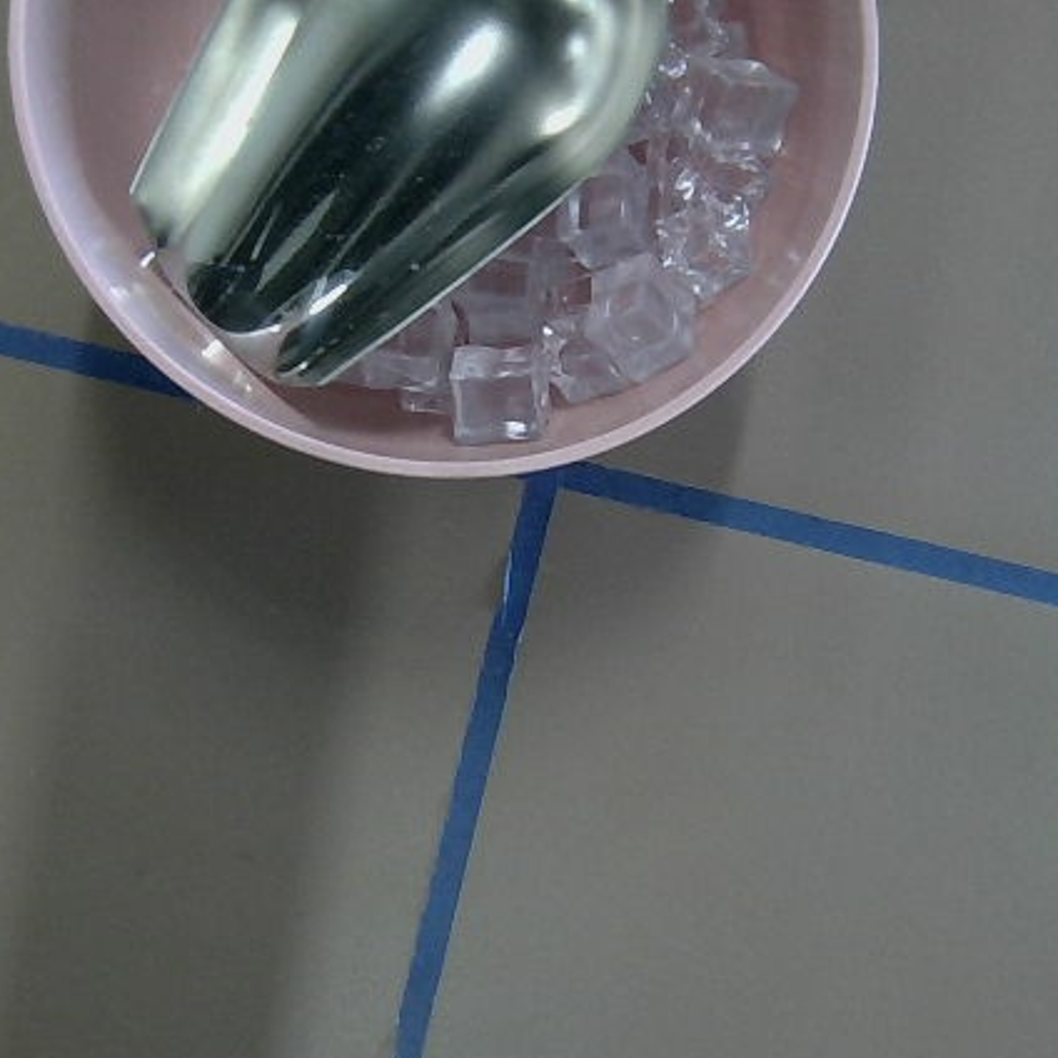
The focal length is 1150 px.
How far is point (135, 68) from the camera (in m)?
0.302
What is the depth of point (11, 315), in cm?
35.6
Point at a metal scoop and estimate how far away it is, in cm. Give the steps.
Pixel: (405, 128)
Endpoints: (133, 180), (580, 180)
Size in pixels = 580 - 133 = 447 px
Physical size ≈ 11.2 cm
Depth = focal length × physical size / size in pixels = 1150 × 11.2 / 447 = 28.8 cm
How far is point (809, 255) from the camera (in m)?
0.276
